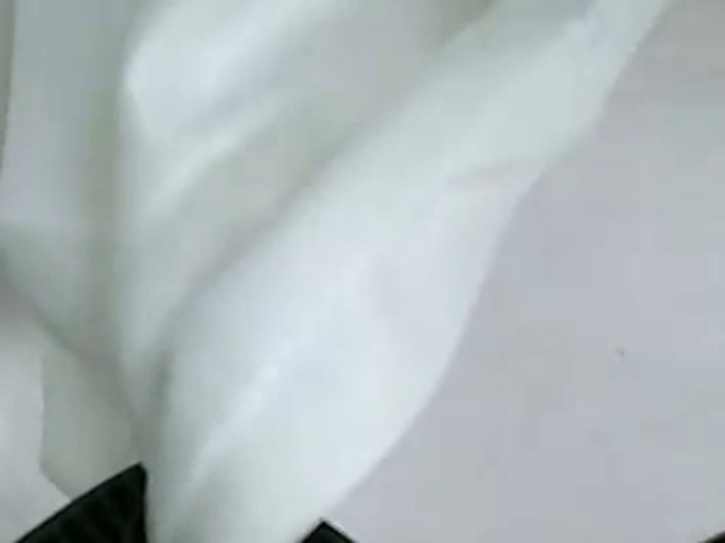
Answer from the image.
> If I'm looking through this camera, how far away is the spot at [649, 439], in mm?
approx. 208 millimeters
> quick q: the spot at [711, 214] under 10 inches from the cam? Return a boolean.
true
